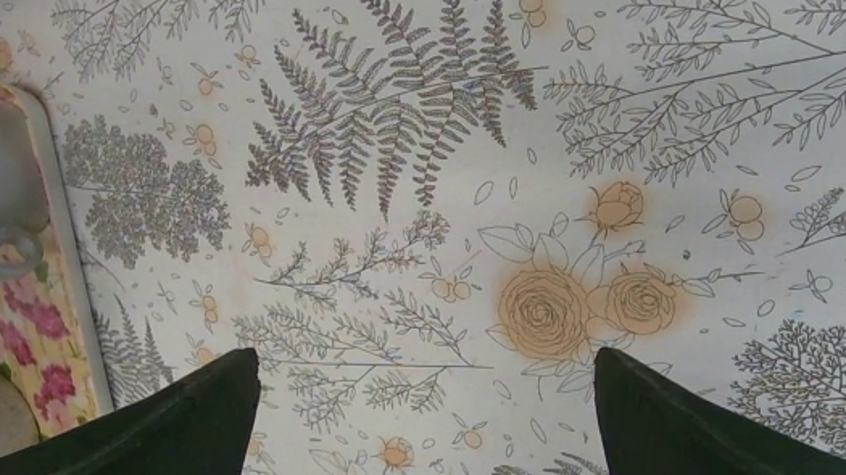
So in this frame, is the flowered tray seen at (x=28, y=327) off to the right or the left of the gripper?
A) right
B) left

B

Can you tell me whether moving the gripper 40 cm forward would leave its fingertips short of the flowered tray seen at (x=28, y=327)?
A) Yes
B) No

B

